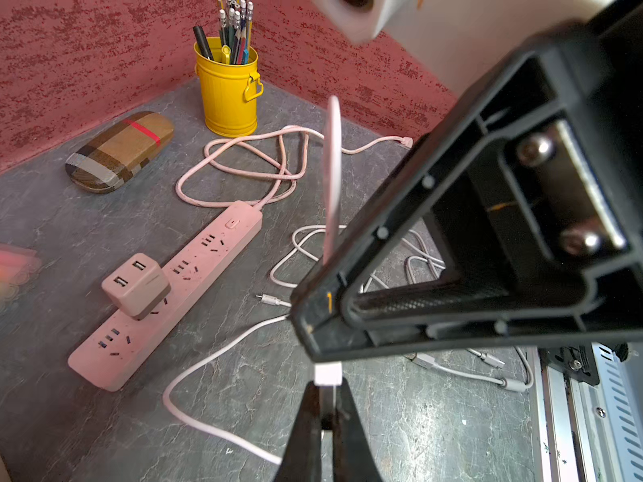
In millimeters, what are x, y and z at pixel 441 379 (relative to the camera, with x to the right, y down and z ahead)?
(138, 149, 311)

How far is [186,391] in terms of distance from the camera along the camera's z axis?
0.26 m

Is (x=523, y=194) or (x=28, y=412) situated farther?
(x=28, y=412)

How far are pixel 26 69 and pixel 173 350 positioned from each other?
0.40 metres

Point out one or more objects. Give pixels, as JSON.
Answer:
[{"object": "small white cable plug", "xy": [326, 372]}]

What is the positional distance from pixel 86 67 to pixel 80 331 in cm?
37.7

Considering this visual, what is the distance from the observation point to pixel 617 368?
1.190 feet

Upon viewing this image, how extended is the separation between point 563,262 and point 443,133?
0.129ft

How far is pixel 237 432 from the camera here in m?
0.25

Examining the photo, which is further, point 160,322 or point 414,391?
point 414,391

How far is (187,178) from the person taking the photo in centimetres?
41.2

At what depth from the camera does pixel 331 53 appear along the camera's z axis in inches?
23.95

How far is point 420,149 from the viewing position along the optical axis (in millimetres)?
70

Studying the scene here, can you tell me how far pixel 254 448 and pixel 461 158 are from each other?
0.28 meters

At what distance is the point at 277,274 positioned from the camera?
0.35 m

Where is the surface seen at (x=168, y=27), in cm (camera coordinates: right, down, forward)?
(-28.3, -37.1, 50.3)

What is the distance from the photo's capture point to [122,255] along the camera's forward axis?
324mm

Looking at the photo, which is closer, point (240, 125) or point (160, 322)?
point (160, 322)
